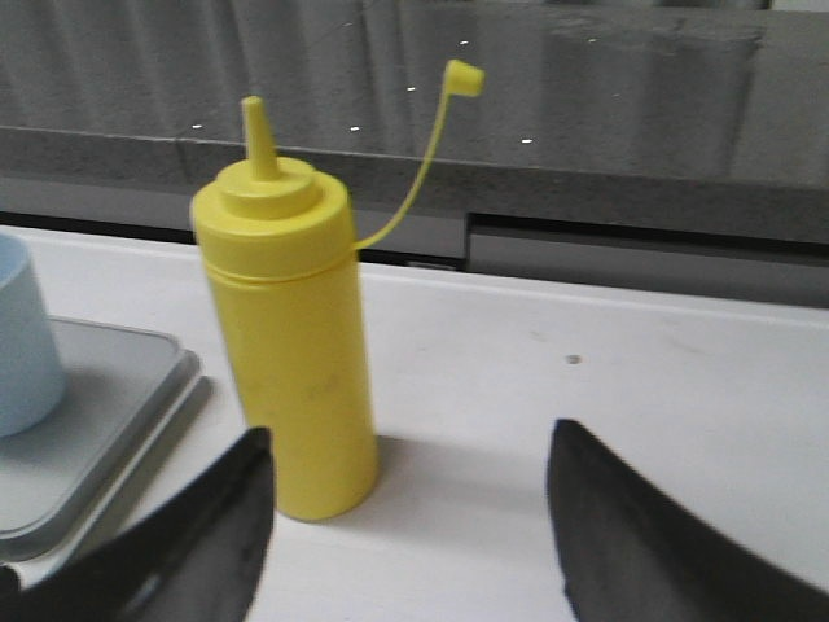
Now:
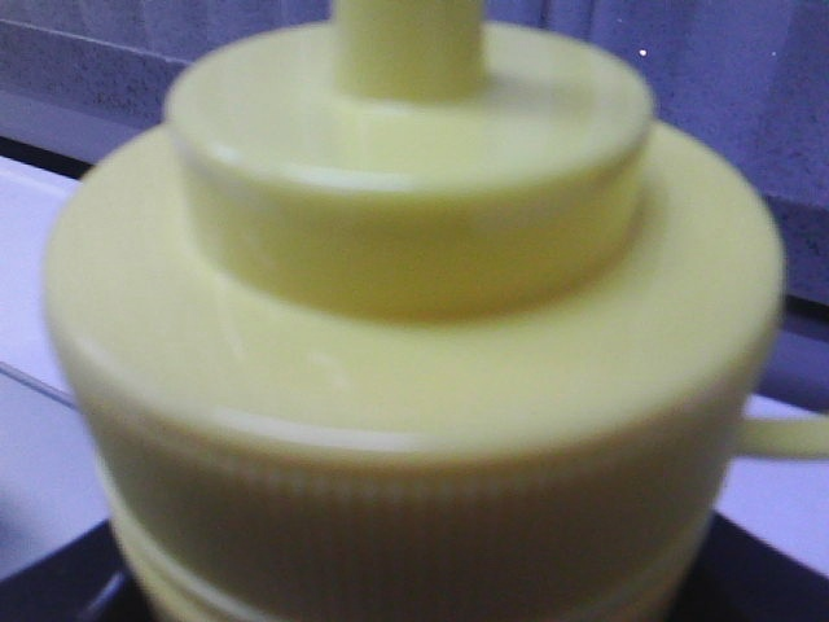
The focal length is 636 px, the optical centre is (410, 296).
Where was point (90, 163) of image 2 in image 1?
[52, 217]
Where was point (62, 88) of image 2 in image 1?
[31, 166]
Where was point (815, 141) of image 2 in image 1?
[505, 131]
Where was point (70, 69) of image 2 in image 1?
[37, 152]
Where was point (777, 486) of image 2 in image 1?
[506, 314]
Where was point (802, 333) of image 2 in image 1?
[514, 237]
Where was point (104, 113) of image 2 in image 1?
[64, 179]
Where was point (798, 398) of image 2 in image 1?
[525, 275]
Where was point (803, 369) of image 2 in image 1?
[521, 257]
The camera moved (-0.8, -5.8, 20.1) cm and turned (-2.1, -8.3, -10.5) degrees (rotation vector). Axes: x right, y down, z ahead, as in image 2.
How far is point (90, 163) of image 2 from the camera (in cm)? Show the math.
Same point in image 1: (52, 217)
Lens distortion: small
With the camera's turn undone = (52, 217) rotated by (2.1, 8.3, 10.5) degrees = (183, 147)
Shift in x = 183 - 90 = 93 px
Pixels from centre = 183 - 410 = -227 px
Depth = (focal length · move right - pixels from centre · move ahead) / shift = (636 · (-0.8) - (-227) · 20.1) / 93 = (-508.8 - (-4562.7)) / 93 = 4053.9 / 93 = 43.6 cm
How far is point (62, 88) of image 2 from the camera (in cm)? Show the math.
Same point in image 1: (31, 166)
Lens distortion: small
With the camera's turn undone = (31, 166) rotated by (2.1, 8.3, 10.5) degrees = (173, 96)
Shift in x = 173 - 62 = 111 px
Pixels from centre = 173 - 410 = -237 px
Depth = (focal length · move right - pixels from centre · move ahead) / shift = (636 · (-0.8) - (-237) · 20.1) / 111 = (-508.8 - (-4763.7)) / 111 = 4254.9 / 111 = 38.3 cm
